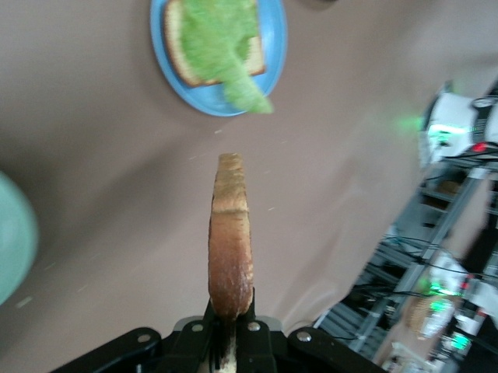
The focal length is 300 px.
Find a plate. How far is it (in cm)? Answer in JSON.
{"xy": [206, 99], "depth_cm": 40.4}
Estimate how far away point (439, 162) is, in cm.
106.4
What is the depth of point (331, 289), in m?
0.808
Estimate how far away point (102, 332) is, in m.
0.417
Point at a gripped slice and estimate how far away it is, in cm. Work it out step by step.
Pixel: (230, 256)
Opposite edges: (209, 237), (250, 237)
Size in pixels = 250 − 209 = 41 px
Actual size ≈ 1.8 cm
Distance from the camera = focal length × actual size ÷ size in pixels = 300 × 1.8 ÷ 41 = 13.2 cm
